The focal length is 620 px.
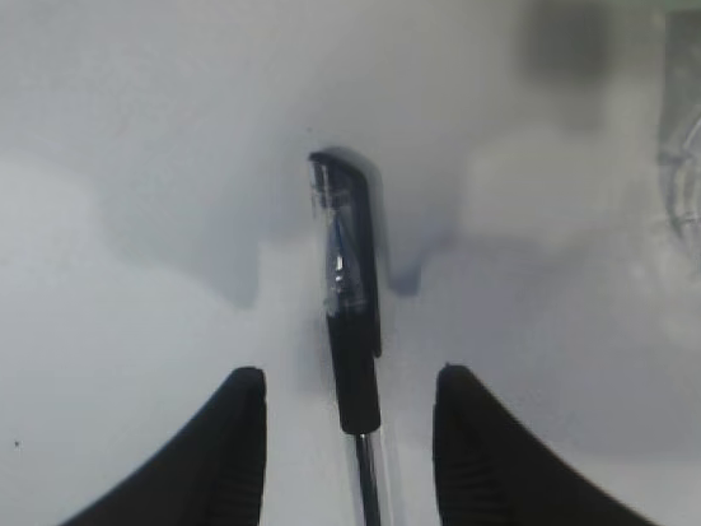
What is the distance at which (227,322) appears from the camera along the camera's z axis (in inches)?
5.96

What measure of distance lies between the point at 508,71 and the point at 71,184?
0.10 meters

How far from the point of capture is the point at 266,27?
135 mm

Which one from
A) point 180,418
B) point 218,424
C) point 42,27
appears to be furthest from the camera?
point 180,418

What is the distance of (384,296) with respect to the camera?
0.15 metres

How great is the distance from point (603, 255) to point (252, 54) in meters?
0.10

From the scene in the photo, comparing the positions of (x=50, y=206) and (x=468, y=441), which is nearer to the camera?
(x=468, y=441)

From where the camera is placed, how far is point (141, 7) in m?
0.13

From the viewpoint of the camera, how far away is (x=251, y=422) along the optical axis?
0.10 meters

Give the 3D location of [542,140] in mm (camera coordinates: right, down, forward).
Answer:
(45, -29, 147)

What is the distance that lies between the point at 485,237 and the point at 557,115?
1.28 inches

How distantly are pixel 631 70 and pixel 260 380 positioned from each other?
0.11 meters

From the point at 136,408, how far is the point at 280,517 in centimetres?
4.7

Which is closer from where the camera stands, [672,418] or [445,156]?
[445,156]

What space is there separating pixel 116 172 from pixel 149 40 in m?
0.03

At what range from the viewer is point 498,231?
15.1cm

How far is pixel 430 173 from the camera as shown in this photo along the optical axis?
0.480 feet

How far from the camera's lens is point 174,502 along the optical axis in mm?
75

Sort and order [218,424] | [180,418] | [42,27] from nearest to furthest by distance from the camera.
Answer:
[218,424]
[42,27]
[180,418]

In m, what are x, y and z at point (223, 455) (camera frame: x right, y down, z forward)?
(-0.017, 0.026, 0.087)

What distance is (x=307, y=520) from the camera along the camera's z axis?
0.17 m

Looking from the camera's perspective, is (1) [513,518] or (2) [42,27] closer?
(1) [513,518]

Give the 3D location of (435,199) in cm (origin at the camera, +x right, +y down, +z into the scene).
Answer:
(2.0, -1.5, 14.8)
